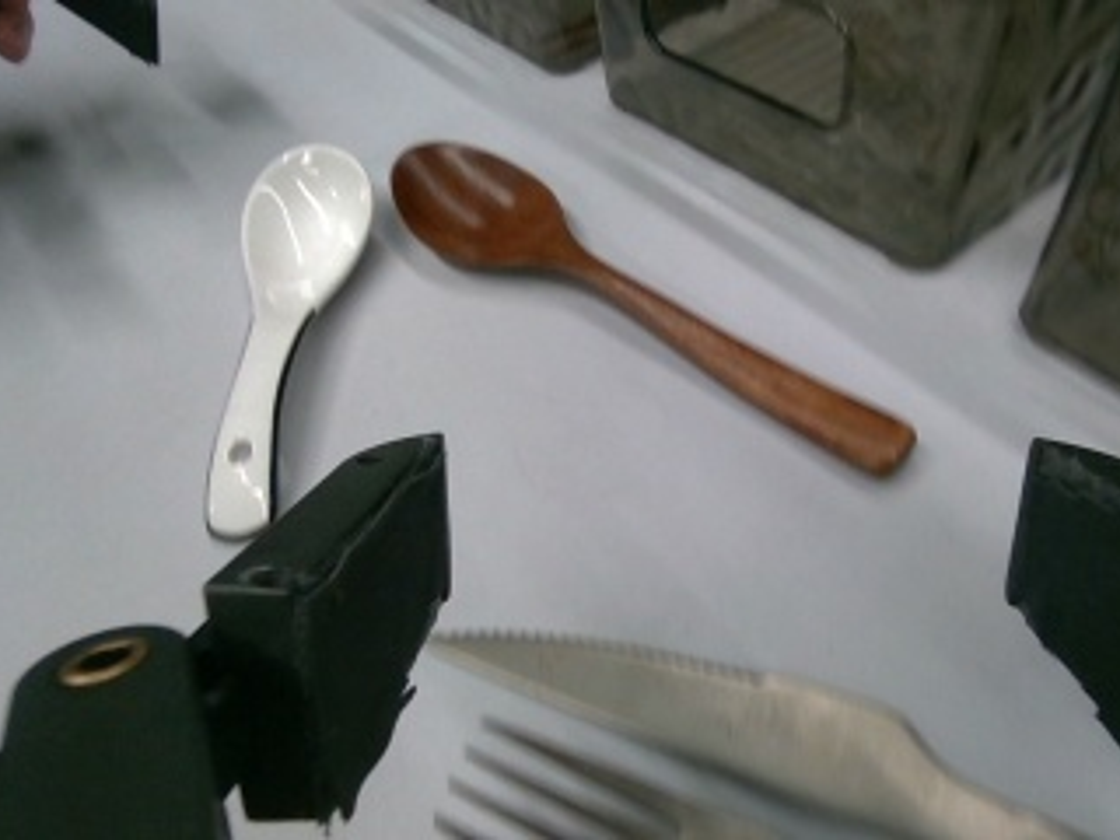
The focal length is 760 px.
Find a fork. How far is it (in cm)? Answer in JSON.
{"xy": [663, 803], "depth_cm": 13.6}
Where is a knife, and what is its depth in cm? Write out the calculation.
Location: (771, 726)
Edges: (742, 774), (774, 678)
Size in the image = √((774 - 742)² + (774 - 678)²) = 101 px
Real size ≈ 1.8 cm
Depth = focal length · real size / size in the image = 760 · 1.8 / 101 = 13.5 cm
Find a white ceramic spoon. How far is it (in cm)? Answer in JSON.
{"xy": [306, 215], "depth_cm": 23.5}
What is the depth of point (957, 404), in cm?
18.4
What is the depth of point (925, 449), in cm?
17.7
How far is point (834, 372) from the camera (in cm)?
19.4
